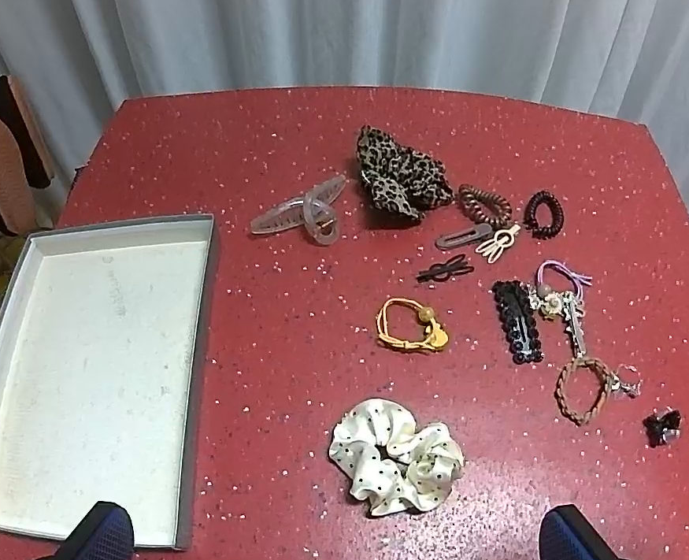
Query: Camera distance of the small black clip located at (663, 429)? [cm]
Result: 33.2
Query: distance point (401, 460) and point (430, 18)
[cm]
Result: 64.7
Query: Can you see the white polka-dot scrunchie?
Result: yes
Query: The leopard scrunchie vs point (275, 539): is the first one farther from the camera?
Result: yes
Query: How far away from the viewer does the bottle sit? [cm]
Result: bottle not visible
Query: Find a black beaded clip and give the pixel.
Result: (517, 323)
